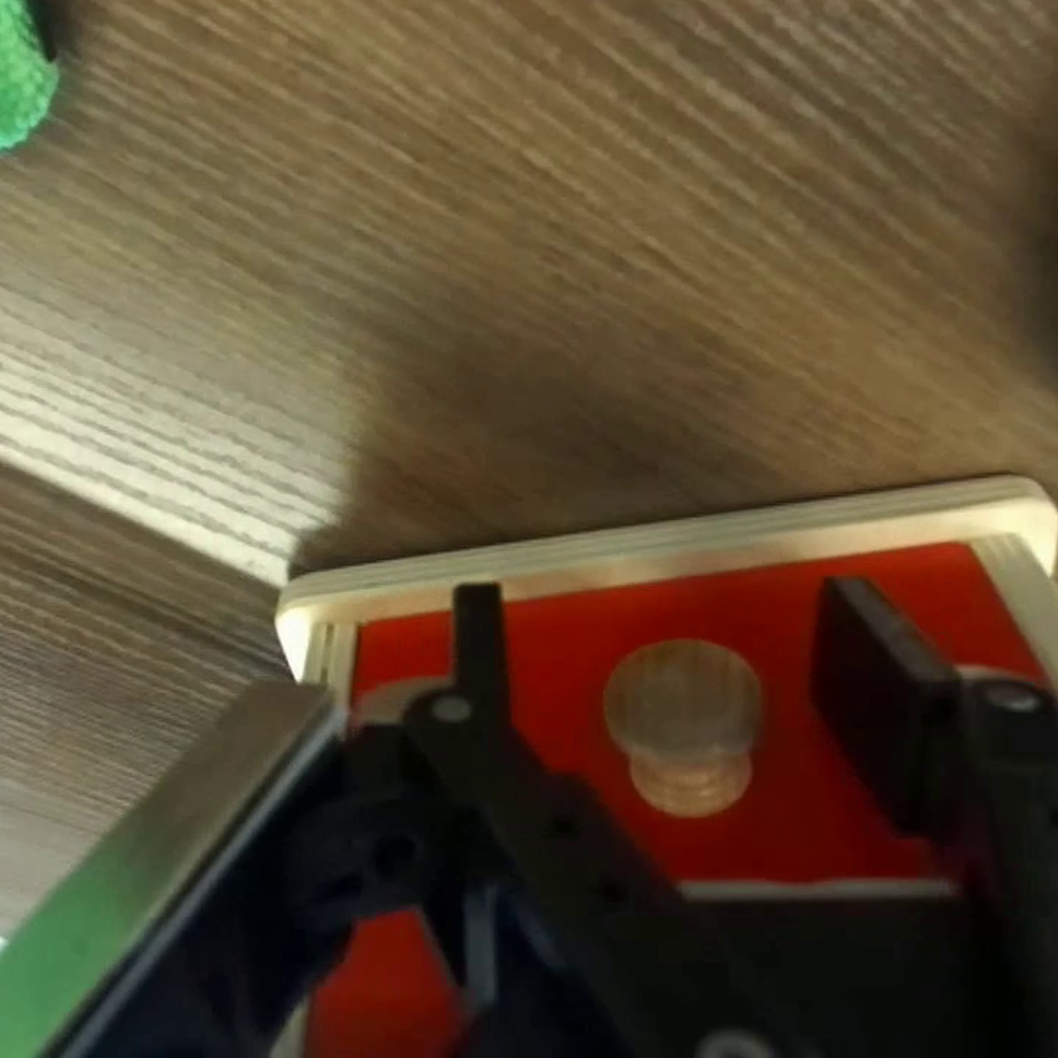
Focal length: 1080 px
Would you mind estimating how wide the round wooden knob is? 2.5 centimetres
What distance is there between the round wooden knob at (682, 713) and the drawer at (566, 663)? 2.6 centimetres
